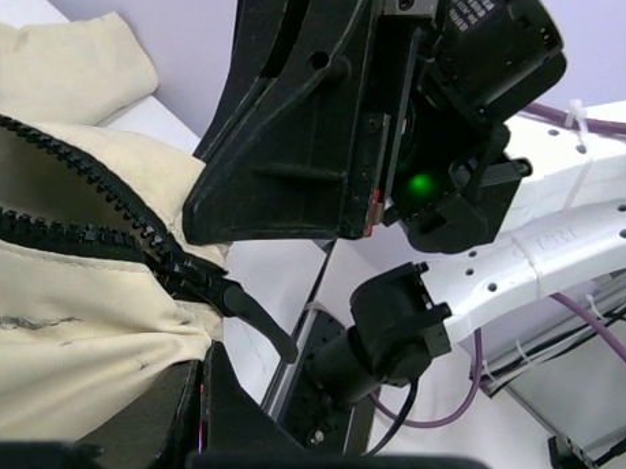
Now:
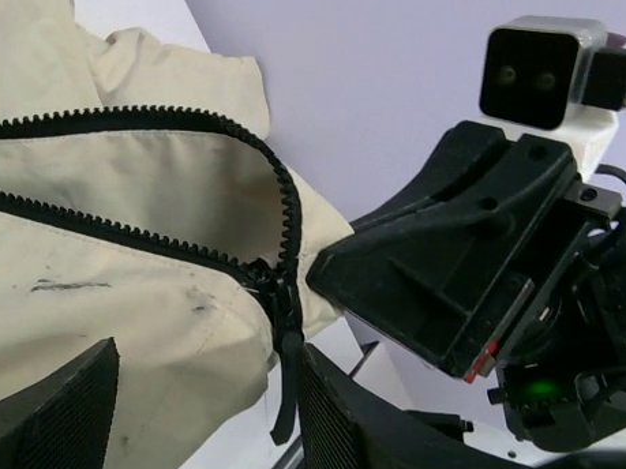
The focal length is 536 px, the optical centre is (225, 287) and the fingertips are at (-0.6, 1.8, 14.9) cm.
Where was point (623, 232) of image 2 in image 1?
[445, 16]
